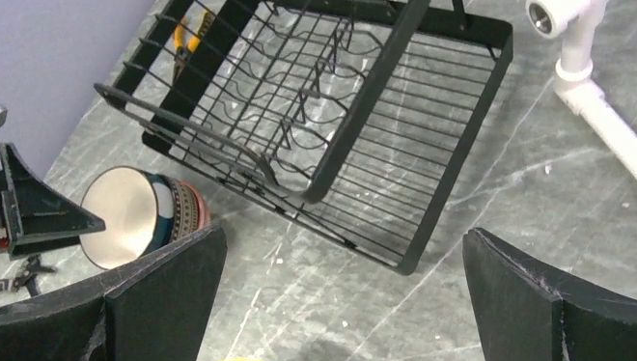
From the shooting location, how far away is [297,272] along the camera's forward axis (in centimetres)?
49.0

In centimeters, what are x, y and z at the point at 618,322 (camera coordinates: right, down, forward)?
(4.5, 2.1, 5.8)

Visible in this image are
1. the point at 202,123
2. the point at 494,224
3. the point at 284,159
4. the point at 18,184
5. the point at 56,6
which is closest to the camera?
the point at 494,224

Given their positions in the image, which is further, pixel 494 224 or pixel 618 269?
pixel 494 224

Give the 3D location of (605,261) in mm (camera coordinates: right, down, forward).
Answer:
(263, 74, 357)

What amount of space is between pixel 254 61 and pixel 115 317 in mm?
611

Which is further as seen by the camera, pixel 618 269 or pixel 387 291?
pixel 387 291

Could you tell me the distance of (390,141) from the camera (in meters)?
0.50

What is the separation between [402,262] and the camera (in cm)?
40.1

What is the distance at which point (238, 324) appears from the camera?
49.8 centimetres

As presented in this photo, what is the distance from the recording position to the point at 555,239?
38.3 cm

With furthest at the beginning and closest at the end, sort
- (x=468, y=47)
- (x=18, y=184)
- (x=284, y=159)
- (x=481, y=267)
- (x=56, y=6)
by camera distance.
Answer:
(x=56, y=6)
(x=284, y=159)
(x=468, y=47)
(x=18, y=184)
(x=481, y=267)

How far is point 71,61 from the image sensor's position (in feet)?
2.55

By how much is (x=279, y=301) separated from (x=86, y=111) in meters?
0.56

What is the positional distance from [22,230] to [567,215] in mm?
525

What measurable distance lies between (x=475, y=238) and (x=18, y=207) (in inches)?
17.88

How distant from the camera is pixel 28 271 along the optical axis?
68.4 cm

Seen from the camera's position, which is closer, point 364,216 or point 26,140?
point 364,216

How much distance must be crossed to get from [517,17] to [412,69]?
0.460 feet

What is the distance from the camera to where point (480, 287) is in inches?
4.86

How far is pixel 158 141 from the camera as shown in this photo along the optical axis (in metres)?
0.61

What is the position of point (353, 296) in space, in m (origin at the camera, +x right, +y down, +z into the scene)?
(0.039, 0.126, 0.450)

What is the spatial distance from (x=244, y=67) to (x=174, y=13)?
0.949 feet
